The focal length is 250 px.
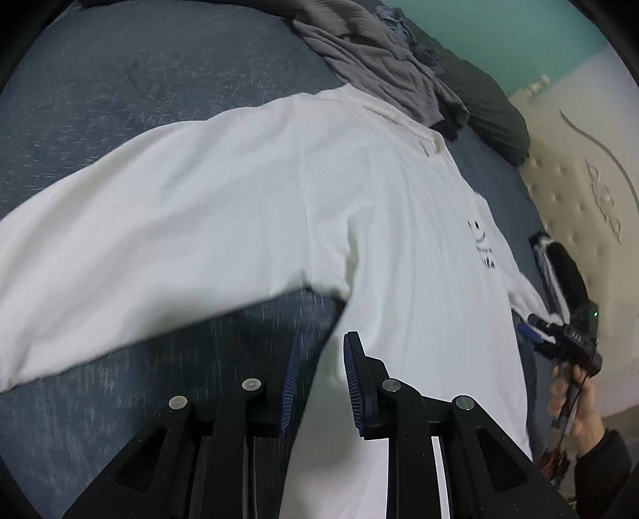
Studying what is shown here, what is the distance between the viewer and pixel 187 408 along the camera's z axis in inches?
2.49

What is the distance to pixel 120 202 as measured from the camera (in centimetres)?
10.0

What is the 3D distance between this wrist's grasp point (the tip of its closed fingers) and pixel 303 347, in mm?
25

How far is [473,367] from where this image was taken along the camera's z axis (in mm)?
223

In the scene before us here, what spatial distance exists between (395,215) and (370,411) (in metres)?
0.185

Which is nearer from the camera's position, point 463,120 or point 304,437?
point 304,437

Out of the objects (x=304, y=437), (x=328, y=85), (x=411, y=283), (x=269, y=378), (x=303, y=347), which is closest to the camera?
(x=269, y=378)

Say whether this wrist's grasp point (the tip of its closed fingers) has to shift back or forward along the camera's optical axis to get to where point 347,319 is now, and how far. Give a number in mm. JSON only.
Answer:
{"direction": "forward", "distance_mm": 26}

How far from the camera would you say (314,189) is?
17.8cm

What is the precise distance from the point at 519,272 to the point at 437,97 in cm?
47.1

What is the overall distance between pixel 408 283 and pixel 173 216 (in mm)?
174

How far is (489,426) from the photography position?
0.168 ft

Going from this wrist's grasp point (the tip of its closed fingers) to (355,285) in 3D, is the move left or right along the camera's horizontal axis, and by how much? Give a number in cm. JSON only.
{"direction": "right", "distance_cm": 2.4}

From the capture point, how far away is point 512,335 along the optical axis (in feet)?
0.920

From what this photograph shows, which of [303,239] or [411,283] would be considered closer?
[303,239]

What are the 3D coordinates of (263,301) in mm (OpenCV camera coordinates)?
(-34, 17, 142)

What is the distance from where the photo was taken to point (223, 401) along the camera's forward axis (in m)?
0.067

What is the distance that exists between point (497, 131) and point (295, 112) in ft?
3.121

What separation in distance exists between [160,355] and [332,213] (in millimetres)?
149

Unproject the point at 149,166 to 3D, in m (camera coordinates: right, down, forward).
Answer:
(-0.105, -0.065, 0.113)

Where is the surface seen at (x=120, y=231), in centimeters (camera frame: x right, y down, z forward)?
(-10.8, -2.2, 9.9)

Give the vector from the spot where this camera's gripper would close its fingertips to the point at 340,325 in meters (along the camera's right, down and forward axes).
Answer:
(0.013, 0.000, 0.025)

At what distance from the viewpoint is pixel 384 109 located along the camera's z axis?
308mm

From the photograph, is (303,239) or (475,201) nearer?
(303,239)

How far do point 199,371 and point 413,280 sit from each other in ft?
0.560

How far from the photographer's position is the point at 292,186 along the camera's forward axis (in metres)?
0.169

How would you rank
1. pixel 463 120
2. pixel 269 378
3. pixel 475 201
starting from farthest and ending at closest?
pixel 463 120, pixel 475 201, pixel 269 378
